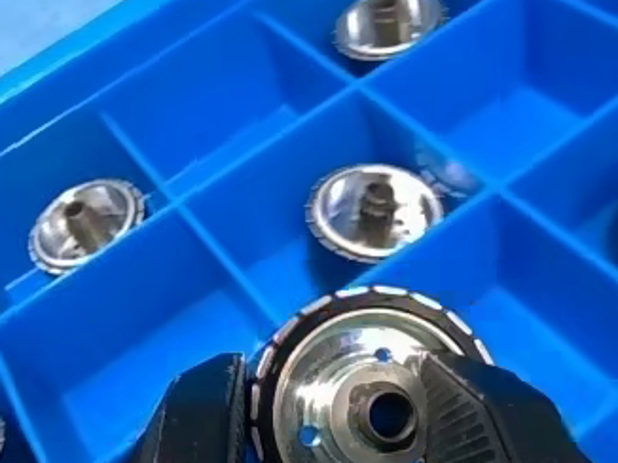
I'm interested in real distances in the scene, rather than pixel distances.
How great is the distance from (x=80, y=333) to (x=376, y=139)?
0.280 feet

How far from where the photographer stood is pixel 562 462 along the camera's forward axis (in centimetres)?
7.2

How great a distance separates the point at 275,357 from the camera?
104 mm

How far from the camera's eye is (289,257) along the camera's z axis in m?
0.19

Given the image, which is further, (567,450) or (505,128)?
(505,128)

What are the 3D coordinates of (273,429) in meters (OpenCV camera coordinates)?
(-0.005, 0.027, 0.100)

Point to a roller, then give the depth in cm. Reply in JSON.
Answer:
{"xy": [363, 416], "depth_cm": 10.0}

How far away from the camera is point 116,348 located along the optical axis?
0.18 m

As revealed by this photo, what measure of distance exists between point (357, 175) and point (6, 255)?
9.5 cm

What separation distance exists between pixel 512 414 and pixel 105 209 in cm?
13.2

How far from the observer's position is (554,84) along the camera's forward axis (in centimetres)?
20.3

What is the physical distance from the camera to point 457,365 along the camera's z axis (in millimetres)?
94

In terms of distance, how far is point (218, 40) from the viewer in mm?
200

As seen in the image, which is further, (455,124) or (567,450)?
(455,124)

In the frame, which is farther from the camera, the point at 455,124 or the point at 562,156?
the point at 455,124

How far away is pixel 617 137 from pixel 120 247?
4.40 inches

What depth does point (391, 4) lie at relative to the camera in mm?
210

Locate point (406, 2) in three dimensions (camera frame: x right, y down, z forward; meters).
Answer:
(0.026, -0.061, 0.209)
